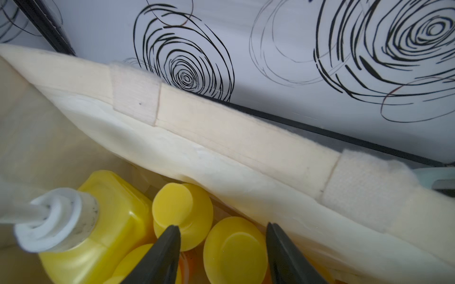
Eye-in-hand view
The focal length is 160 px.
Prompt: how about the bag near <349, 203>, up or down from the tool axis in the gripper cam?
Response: up

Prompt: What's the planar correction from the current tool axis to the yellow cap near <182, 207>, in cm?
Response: 2.8 to the left; 0.2 up

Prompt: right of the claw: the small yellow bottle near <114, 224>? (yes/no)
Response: no

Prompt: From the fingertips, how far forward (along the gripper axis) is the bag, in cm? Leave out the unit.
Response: 0.7

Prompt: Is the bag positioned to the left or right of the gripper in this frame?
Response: right

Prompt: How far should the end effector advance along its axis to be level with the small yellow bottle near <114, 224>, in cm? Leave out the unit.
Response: 1.9

